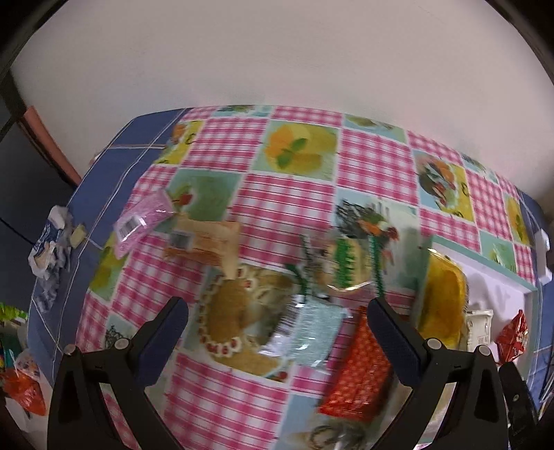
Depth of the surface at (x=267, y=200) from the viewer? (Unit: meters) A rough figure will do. Depth: 0.27 m.
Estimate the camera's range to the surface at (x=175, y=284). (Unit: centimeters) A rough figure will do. About 23 cm.
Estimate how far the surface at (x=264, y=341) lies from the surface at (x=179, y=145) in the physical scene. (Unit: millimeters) roughly 357 mm
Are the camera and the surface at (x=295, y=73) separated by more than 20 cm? yes
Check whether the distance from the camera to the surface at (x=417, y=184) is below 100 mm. no
